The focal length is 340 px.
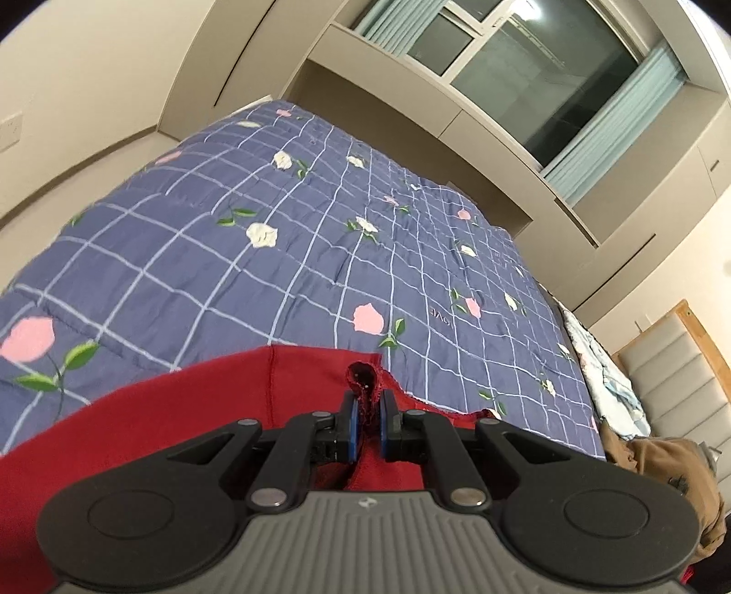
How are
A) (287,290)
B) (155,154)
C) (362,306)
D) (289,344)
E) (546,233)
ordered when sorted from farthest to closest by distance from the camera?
1. (546,233)
2. (155,154)
3. (362,306)
4. (287,290)
5. (289,344)

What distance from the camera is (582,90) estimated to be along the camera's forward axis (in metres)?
1.718

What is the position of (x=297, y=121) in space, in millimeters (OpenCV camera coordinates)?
(-186, -507, 763)

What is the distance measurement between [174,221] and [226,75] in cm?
134.5

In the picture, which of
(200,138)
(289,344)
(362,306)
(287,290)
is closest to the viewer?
(289,344)

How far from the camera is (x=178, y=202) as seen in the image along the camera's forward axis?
34.1 centimetres

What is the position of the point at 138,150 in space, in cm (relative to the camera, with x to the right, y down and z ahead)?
(-103.3, -74.8, 112.1)

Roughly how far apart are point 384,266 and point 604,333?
220.8 centimetres

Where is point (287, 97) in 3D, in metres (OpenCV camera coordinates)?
(-0.370, -0.996, 1.271)

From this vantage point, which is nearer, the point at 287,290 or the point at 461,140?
the point at 287,290

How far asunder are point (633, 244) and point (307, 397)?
89.45 inches

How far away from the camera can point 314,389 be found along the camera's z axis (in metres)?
0.278

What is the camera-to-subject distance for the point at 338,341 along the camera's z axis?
0.362 m

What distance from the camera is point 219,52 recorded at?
1.052 metres

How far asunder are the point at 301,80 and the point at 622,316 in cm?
244.2

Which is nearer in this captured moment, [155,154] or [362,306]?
[362,306]

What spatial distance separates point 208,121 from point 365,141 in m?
0.790

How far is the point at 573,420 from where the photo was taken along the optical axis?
598 mm

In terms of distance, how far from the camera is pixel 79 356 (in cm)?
17.7

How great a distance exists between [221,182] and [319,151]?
35.3 centimetres

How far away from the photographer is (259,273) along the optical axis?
355 millimetres

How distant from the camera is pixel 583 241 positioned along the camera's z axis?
1677 mm
